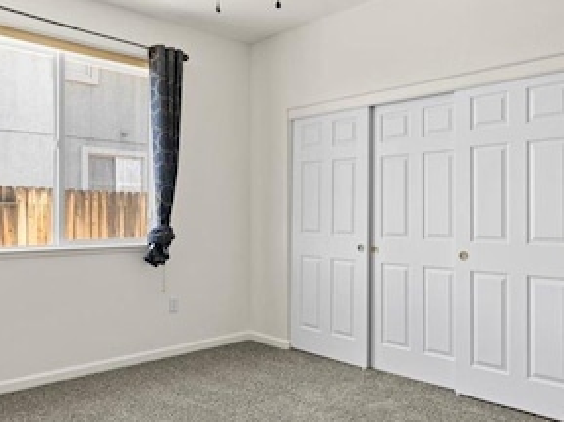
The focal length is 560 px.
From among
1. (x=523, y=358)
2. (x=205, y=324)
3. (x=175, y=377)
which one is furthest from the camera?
(x=205, y=324)

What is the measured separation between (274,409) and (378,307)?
1.28 m

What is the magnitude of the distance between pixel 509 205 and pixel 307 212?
1853mm

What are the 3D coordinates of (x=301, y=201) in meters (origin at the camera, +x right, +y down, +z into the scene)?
(0.18, -0.09, 4.89)

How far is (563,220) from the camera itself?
319 centimetres

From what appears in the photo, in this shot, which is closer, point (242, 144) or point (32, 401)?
point (32, 401)

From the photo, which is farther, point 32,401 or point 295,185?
point 295,185

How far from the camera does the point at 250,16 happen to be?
179 inches

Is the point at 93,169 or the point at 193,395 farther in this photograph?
the point at 93,169

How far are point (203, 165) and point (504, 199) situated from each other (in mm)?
2583

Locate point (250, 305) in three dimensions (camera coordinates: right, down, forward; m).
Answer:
(-0.29, 0.89, 5.27)

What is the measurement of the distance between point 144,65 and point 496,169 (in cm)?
286

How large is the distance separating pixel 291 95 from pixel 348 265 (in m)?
1.58

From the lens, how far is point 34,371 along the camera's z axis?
12.8ft

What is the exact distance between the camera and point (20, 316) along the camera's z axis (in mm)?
3851

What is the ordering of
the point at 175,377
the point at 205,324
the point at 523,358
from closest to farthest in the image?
the point at 523,358 → the point at 175,377 → the point at 205,324

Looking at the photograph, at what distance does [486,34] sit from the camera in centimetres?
347

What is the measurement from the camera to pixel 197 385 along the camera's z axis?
3881 mm

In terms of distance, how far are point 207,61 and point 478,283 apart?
2997 mm

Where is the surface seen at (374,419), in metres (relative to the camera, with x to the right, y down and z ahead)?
(0.55, 1.23, 3.26)

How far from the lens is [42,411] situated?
341cm

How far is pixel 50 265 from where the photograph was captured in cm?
401

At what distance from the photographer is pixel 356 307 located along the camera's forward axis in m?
4.39
